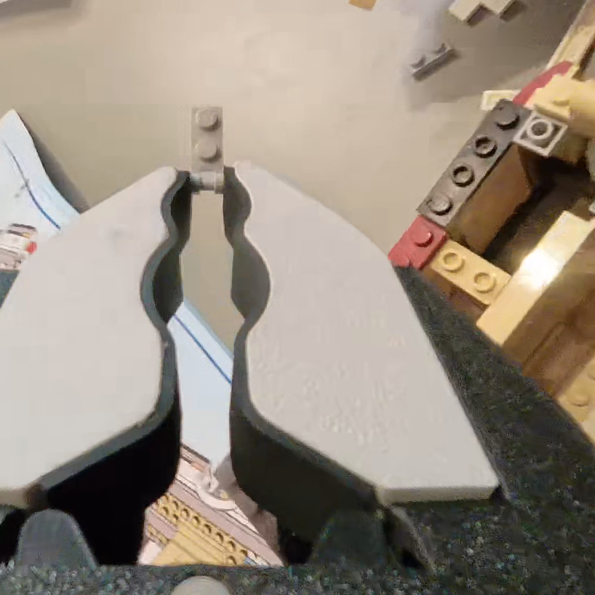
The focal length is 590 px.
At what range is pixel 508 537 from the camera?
67mm

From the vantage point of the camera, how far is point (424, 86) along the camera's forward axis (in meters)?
0.217

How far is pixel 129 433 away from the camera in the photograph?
70 mm

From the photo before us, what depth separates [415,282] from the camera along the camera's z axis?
9.7 cm

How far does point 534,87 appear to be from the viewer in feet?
0.469

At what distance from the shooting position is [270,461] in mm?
74

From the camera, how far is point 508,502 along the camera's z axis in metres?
0.070

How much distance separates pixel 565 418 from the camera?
0.263 feet

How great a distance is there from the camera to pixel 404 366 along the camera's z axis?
0.083m
